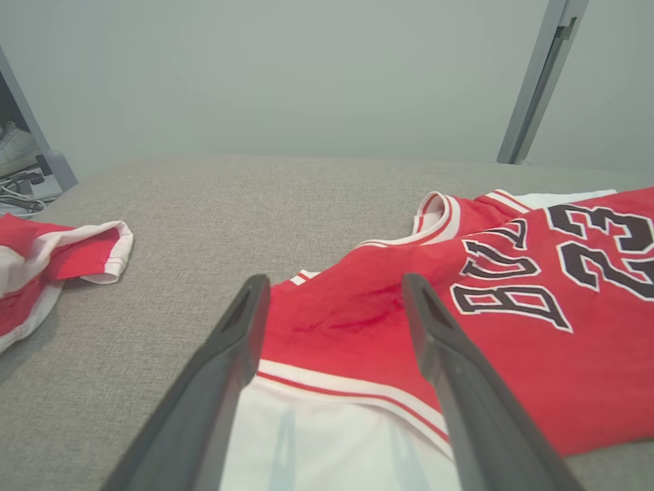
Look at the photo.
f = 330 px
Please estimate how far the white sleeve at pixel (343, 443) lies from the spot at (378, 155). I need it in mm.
approximately 617mm
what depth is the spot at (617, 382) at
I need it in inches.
approximately 6.1in
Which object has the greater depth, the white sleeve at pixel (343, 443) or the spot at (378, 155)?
the spot at (378, 155)
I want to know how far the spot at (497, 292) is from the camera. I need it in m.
approximately 0.199m
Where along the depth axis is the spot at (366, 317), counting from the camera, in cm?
approximately 18.5cm
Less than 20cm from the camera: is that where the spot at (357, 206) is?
no
